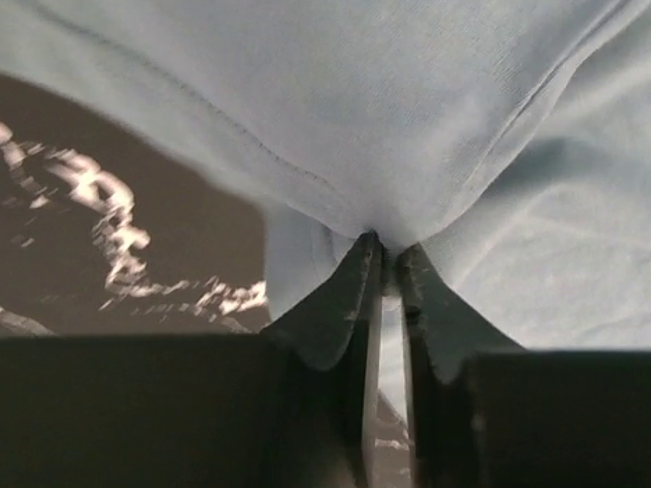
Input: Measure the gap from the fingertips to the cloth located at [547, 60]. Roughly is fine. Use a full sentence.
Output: Measured from the fingertips, the cloth located at [547, 60] is 6 cm away.
